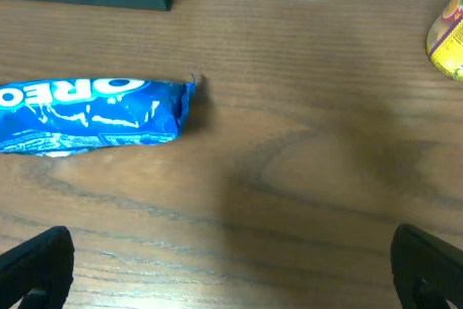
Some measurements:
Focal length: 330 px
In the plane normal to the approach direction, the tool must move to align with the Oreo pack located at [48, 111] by 100 mm left and 5 mm up.
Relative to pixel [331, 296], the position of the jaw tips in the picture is higher.
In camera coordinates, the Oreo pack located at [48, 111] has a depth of 182 mm.
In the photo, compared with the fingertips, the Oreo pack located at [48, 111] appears higher.
